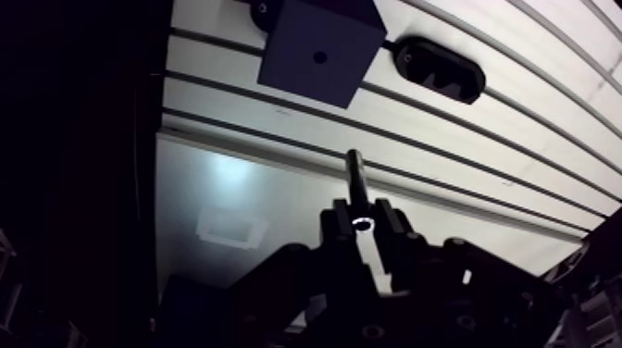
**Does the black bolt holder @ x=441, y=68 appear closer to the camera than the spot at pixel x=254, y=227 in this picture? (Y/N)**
Y

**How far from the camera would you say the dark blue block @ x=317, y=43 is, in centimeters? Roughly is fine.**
24

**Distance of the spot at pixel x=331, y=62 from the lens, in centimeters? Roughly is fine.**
25

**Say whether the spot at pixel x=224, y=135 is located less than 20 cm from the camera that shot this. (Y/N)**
N

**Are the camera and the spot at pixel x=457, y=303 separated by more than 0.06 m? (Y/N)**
Y

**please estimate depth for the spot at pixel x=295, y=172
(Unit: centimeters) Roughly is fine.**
43

